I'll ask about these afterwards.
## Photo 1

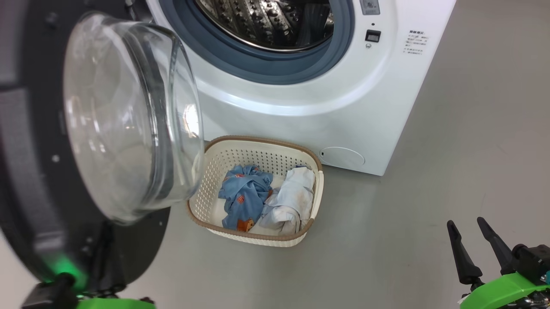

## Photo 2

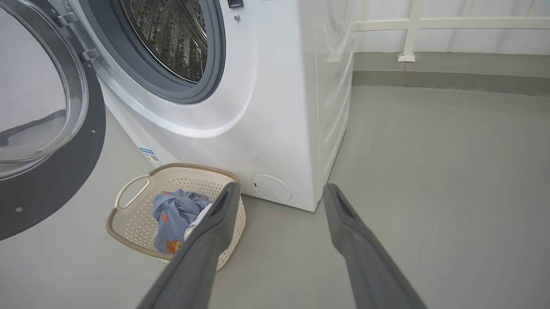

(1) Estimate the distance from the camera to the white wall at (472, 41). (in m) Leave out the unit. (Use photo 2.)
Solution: 0.884
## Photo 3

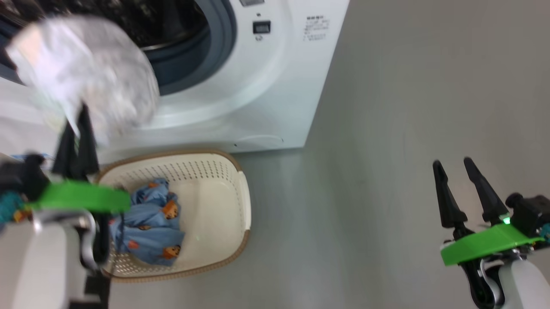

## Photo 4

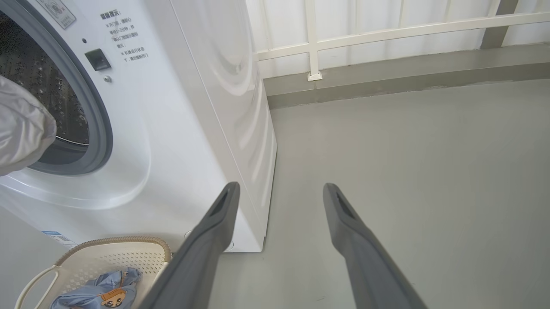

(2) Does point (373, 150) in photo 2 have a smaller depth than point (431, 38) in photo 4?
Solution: Yes.
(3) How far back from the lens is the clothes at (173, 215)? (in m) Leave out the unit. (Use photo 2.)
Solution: 0.470
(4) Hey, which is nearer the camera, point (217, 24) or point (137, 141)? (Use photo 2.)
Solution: point (217, 24)
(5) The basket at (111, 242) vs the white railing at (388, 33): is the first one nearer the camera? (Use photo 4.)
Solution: Yes.
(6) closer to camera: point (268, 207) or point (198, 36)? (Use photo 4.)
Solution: point (198, 36)
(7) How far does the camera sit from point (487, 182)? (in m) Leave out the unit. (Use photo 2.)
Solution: 0.497
